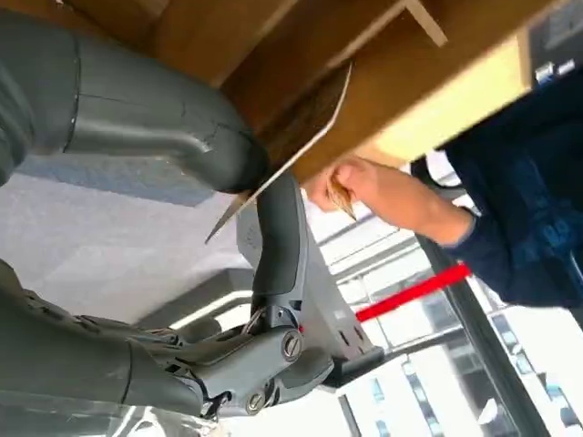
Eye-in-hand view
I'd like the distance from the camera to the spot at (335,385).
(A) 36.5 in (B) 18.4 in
(A)
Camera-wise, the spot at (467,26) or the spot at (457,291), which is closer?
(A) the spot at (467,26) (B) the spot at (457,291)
(A)
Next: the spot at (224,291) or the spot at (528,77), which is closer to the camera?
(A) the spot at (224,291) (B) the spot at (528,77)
(B)
